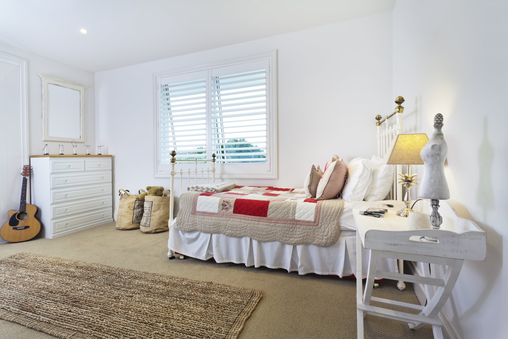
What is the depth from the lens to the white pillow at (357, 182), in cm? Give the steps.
Edges: (362, 158), (353, 201)
Real size parallel to the image plane ≈ 36.7 cm
Size in pixels = sqrt((362 - 353)^2 + (201 - 158)^2) = 44 px
Focal length ≈ 250 px
Depth = focal length * real size / size in pixels = 250 * 36.7 / 44 = 208.5 cm
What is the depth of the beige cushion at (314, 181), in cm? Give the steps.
Edges: (318, 165), (307, 197)
Real size parallel to the image plane ≈ 31.9 cm
Size in pixels = sqrt((318 - 307)^2 + (197 - 165)^2) = 34 px
Depth = focal length * real size / size in pixels = 250 * 31.9 / 34 = 234.6 cm
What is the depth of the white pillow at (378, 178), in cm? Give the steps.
Edges: (379, 157), (371, 201)
Real size parallel to the image plane ≈ 37.4 cm
Size in pixels = sqrt((379 - 371)^2 + (201 - 157)^2) = 45 px
Depth = focal length * real size / size in pixels = 250 * 37.4 / 45 = 207.8 cm
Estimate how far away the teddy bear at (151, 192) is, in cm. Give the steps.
Edges: (139, 193), (164, 189)
Real size parallel to the image plane ≈ 36.4 cm
Size in pixels = sqrt((164 - 139)^2 + (193 - 189)^2) = 25 px
Depth = focal length * real size / size in pixels = 250 * 36.4 / 25 = 364.0 cm
